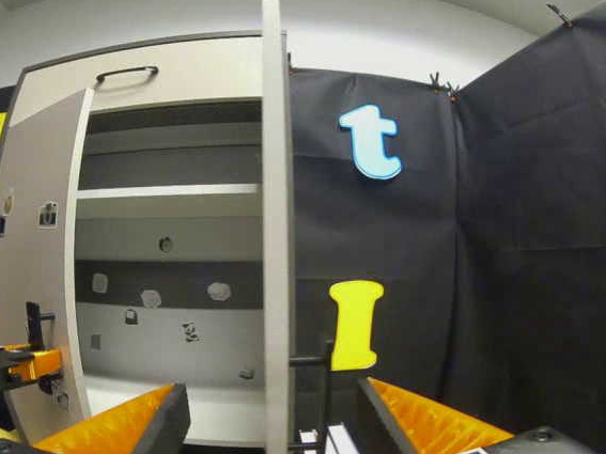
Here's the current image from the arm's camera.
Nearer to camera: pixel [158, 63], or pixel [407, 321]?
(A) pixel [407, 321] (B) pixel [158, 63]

B

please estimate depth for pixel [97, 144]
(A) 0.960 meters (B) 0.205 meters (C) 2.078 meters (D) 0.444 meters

B

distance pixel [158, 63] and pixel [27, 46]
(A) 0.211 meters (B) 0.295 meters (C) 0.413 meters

C

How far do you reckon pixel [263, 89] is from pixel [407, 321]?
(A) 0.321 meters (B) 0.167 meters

A

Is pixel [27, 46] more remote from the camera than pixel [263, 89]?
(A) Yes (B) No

A

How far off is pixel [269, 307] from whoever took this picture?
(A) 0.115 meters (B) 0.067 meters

B

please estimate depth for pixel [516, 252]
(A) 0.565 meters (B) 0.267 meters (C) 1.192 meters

B

